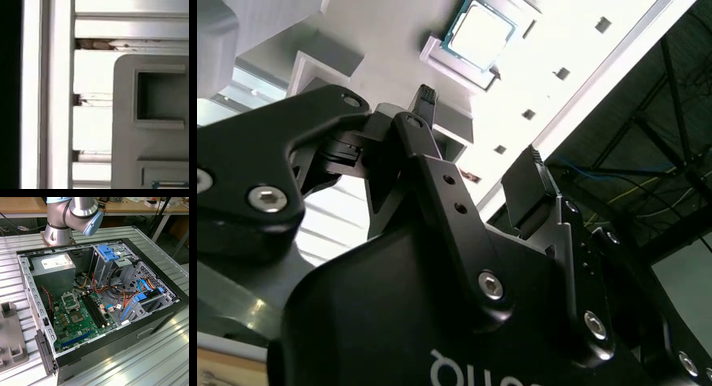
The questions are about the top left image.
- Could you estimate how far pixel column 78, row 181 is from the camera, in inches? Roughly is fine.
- 11 in.
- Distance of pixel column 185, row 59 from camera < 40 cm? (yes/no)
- Yes.
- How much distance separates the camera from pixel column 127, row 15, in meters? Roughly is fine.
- 0.27 m.
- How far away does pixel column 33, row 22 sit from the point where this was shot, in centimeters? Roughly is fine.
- 28 cm.
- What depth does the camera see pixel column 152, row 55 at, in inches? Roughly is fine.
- 10 in.
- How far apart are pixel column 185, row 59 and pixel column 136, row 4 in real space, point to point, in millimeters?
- 53 mm.
